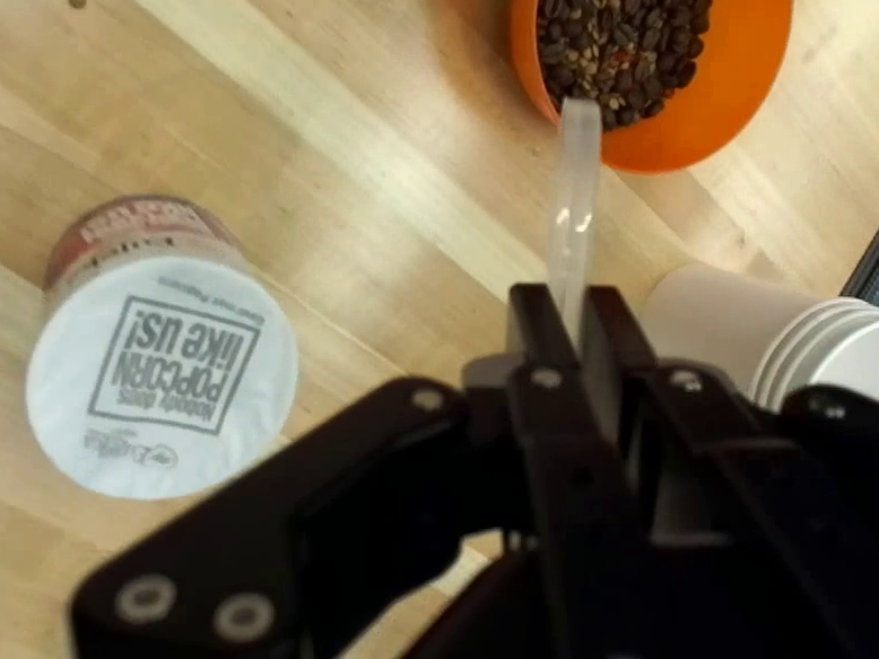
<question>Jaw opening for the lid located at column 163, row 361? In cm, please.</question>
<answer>Approximately 7.5 cm.</answer>
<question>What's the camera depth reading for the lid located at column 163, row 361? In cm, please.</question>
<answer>Approximately 23.9 cm.</answer>
